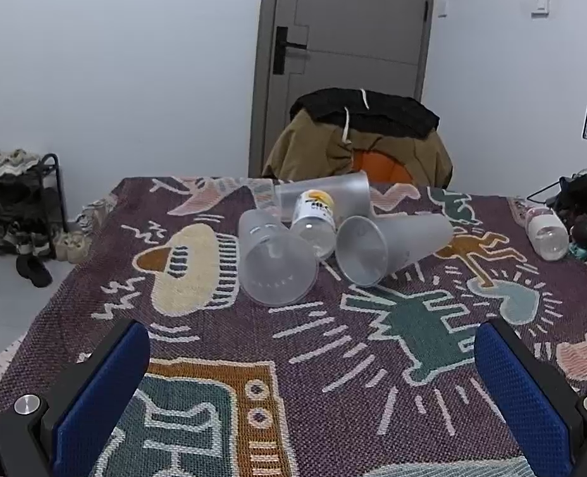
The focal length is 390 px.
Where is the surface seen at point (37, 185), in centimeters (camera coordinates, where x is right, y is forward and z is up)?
(-127.0, 161.5, 23.3)

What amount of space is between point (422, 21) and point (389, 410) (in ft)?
6.673

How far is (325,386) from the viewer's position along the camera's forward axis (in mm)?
332

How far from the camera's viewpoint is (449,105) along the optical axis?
168.7cm

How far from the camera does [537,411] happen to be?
0.228ft

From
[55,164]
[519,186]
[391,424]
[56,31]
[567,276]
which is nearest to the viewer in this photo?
[391,424]

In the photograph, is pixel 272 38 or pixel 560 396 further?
pixel 272 38

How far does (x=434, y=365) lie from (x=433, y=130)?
105.5 cm

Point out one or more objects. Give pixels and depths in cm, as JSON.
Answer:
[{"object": "patterned tablecloth", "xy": [370, 373], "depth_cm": 35.0}, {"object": "yellow cap", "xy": [315, 218], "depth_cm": 51.9}]

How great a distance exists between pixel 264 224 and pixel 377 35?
5.619 ft

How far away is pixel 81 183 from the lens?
1849 mm

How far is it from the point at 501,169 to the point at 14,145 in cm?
236.8

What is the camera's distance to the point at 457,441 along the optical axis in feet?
0.898

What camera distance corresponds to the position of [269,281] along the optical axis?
0.422 metres

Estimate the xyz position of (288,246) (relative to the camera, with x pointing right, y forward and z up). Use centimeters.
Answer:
(-0.6, 41.4, -0.9)

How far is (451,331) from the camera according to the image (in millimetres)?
409

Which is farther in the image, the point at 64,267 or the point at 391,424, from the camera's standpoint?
the point at 64,267

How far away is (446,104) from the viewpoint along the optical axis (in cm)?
171.1
